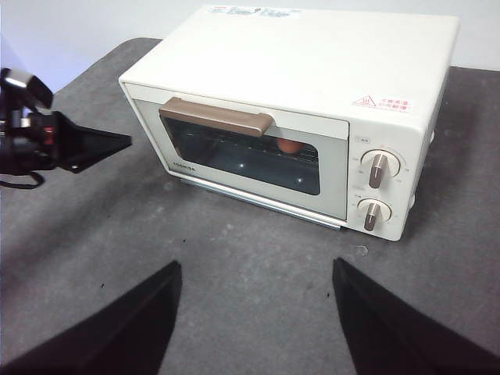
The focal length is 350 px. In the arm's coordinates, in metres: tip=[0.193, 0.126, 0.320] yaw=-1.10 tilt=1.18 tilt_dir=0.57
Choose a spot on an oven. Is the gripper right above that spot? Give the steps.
Oven: at (312, 63)
Where the gripper would land: below the picture
Error right in the picture ≈ 0.044 m
Error up in the picture ≈ 0.303 m
Picture right, in the arm's axes = (cos(yaw), sin(yaw)) = (cos(-1.10), sin(-1.10)) = (0.454, -0.891)
Picture up, in the arm's axes = (-sin(yaw), cos(yaw)) = (0.891, 0.454)
Move = error right * picture right + error up * picture up = 0.044 * (0.454, -0.891) + 0.303 * (0.891, 0.454) = (0.290, 0.098) m
New position = tip + move = (0.193, 0.126) + (0.290, 0.098) = (0.483, 0.224) m
Distance to move = sqrt(0.290^2 + 0.098^2) = 0.306 m
Lined up (within 0.02 m)? 0.306 >= 0.02, so no
